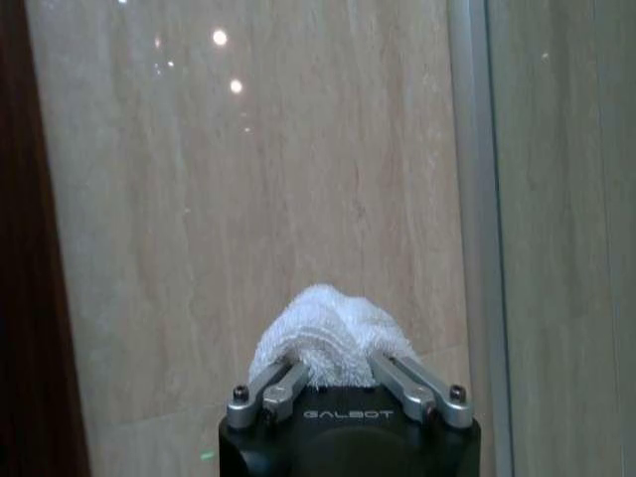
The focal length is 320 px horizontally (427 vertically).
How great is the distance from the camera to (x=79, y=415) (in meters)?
0.37

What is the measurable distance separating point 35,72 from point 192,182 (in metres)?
0.18

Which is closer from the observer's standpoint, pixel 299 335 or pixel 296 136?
pixel 299 335

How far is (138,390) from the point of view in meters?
0.38

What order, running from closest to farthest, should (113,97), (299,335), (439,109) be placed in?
(299,335) < (113,97) < (439,109)

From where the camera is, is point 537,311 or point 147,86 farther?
point 537,311

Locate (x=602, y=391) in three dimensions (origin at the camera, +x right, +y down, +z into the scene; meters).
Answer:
(0.419, 0.167, 0.487)

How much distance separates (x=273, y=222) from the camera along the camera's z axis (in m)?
0.40

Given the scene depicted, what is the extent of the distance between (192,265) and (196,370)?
0.10 m

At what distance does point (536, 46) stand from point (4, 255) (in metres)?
0.68

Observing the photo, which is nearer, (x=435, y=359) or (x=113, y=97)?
(x=113, y=97)

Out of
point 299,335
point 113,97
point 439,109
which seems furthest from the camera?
point 439,109

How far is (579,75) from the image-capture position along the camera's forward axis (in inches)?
18.42

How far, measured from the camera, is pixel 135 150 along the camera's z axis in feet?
1.23

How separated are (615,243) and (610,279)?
0.135ft

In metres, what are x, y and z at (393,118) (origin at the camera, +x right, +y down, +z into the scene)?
(0.091, -0.121, 0.421)

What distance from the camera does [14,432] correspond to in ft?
1.17

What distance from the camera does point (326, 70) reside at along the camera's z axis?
0.41 metres

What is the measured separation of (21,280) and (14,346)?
5.5cm

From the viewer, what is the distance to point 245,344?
39.9cm

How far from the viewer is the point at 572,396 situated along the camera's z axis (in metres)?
0.47

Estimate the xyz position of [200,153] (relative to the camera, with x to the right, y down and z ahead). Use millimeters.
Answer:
(-147, -80, 385)

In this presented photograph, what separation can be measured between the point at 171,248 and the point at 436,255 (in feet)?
1.11
